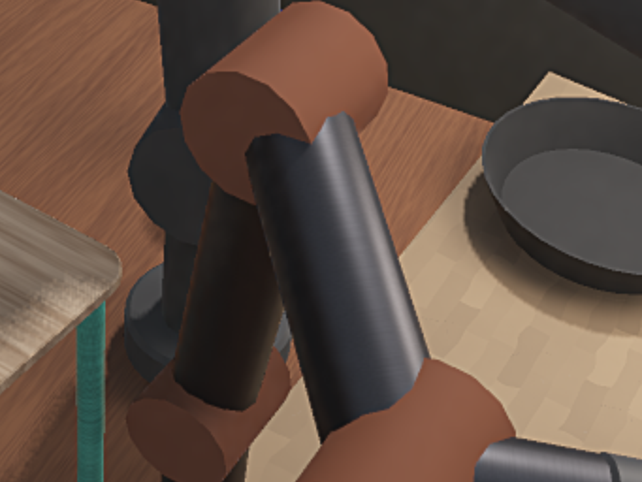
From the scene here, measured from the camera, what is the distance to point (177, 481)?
64.8 cm

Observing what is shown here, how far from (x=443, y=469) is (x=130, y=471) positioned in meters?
0.45

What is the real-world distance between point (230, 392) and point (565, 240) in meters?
0.50

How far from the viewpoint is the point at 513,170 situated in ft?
3.58

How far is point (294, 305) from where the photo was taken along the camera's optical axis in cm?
44.8

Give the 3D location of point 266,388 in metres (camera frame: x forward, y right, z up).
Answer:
(0.643, -0.029, -0.078)

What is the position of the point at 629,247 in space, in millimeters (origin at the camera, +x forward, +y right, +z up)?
(1033, 266, -6)

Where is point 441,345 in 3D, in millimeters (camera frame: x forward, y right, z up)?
(924, 92, -80)

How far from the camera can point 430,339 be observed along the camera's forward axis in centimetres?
92.7

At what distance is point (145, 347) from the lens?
0.84 metres

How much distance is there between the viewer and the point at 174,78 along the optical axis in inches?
28.21

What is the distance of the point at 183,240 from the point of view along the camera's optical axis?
76.9cm

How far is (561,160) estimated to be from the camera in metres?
1.11

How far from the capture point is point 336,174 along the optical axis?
1.517 ft
